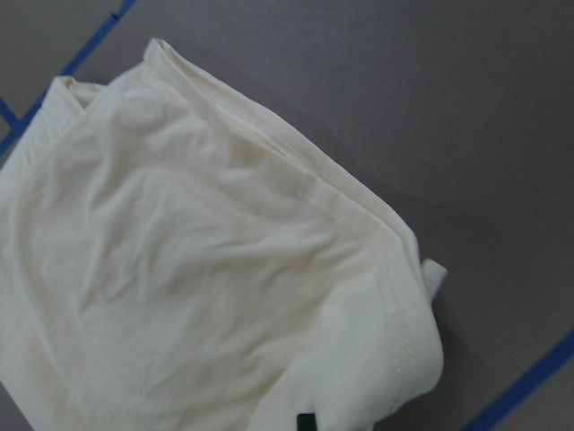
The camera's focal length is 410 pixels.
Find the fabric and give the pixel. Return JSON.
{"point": [179, 269]}
